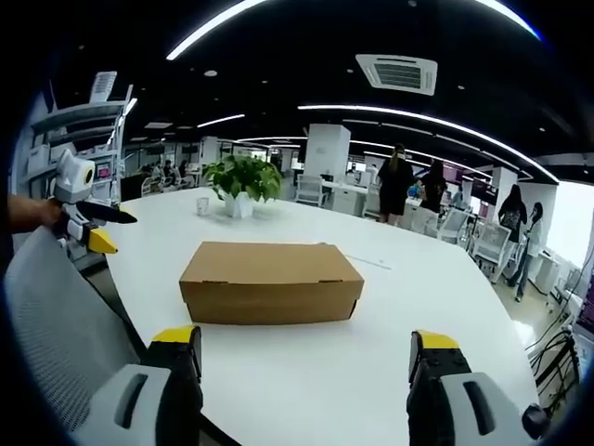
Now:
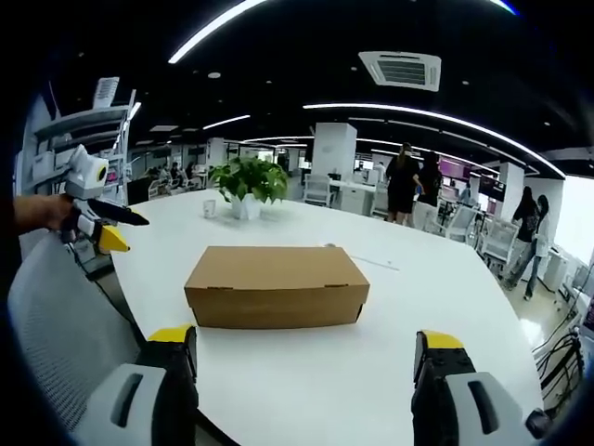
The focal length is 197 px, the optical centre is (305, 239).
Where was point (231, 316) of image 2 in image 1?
[225, 311]
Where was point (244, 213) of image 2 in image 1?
[237, 211]
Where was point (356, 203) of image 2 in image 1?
[348, 204]
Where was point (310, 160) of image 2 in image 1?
[303, 161]
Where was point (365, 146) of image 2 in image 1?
[358, 148]
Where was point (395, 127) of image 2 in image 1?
[389, 130]
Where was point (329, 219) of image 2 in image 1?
[321, 219]
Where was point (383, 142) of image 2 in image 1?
[376, 145]
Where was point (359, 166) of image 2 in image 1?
[352, 168]
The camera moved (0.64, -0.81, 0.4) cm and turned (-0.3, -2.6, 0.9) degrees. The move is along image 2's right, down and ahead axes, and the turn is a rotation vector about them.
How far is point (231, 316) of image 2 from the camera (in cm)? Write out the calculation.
In image 1: (225, 311)
Lens distortion: too large to triangulate
Depth by eye ≈ 28.6 cm
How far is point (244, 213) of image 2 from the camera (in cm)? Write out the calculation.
In image 1: (237, 211)
Lens distortion: small
Without the rotation = (237, 211) rotated by (0.3, 2.6, -0.9) degrees = (246, 211)
Shift in x = 246 − 244 = 2 px, too small to triangulate
Depth by eye ≈ 88.4 cm
